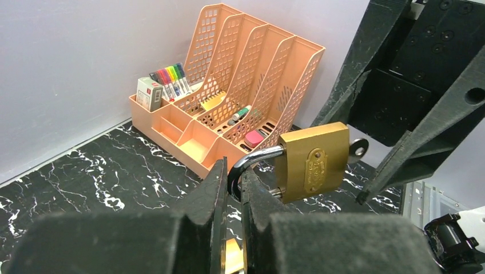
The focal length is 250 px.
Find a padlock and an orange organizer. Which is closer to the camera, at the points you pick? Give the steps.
Padlock: pixel (314, 152), depth ≈ 13.7 cm
Orange organizer: pixel (251, 63), depth ≈ 68.2 cm
Compare the depths: 13.7 < 68.2
Answer: padlock
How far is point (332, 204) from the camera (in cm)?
59.8
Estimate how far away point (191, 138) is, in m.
0.62
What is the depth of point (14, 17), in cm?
38.8
